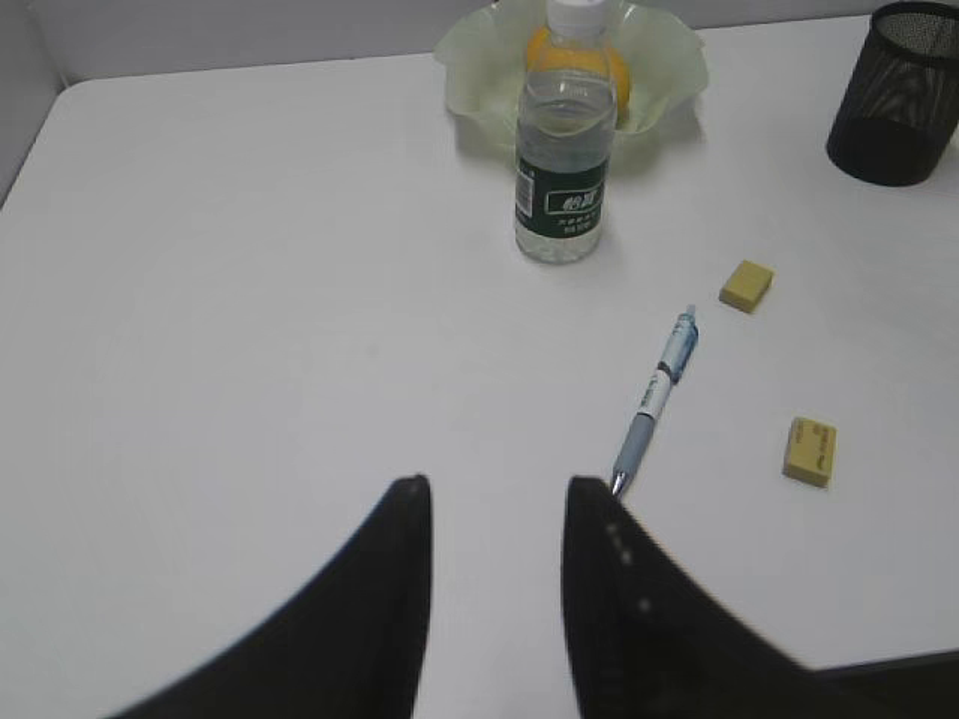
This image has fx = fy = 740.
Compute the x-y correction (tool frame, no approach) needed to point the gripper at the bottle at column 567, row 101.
Right by 0.045 m, up by 0.045 m
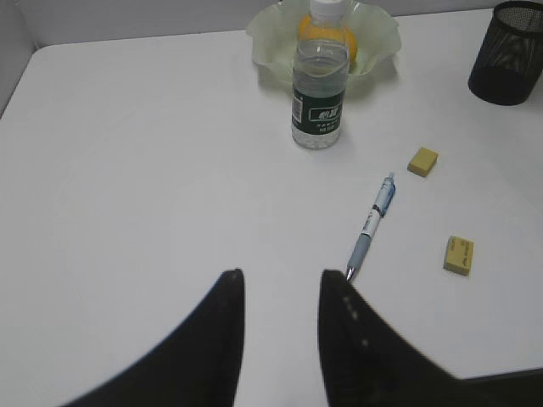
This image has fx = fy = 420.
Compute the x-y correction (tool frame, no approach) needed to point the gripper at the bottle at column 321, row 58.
Right by 0.045 m, up by 0.043 m
